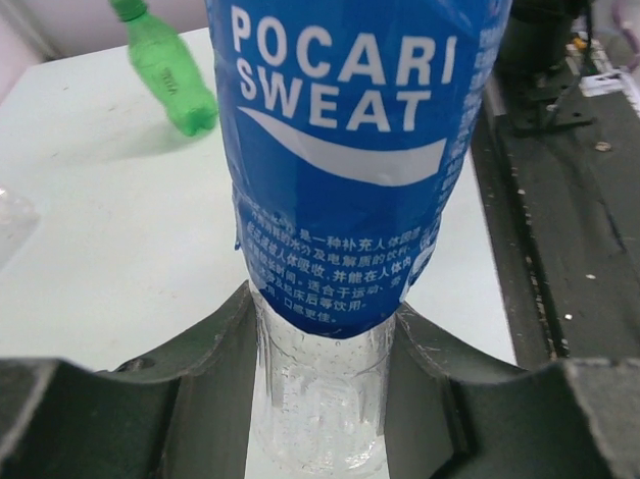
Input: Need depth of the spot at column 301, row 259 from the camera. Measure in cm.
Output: 8.6
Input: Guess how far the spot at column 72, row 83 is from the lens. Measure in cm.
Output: 64.8
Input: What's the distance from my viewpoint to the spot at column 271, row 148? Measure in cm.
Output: 7.3
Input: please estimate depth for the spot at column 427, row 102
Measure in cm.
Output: 6.5
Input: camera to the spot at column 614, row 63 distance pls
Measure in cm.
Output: 40.1
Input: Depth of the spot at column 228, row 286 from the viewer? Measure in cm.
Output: 36.5
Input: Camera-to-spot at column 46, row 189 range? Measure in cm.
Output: 50.8
